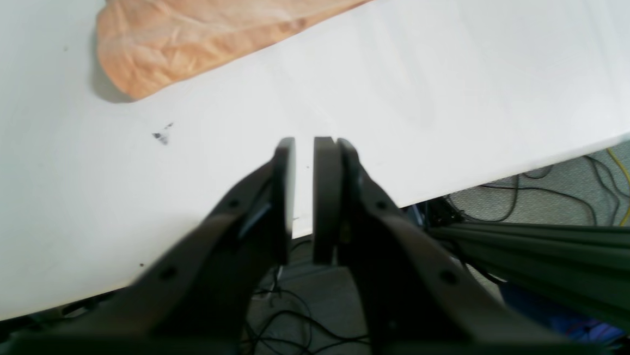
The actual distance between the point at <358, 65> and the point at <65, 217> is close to 253 mm.
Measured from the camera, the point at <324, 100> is 205 mm away.
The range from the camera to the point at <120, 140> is 226 mm.
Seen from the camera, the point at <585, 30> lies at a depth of 185 mm.
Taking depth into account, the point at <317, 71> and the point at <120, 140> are 161 mm apart.
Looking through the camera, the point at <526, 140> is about 182 mm away.
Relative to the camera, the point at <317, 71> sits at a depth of 208 mm.
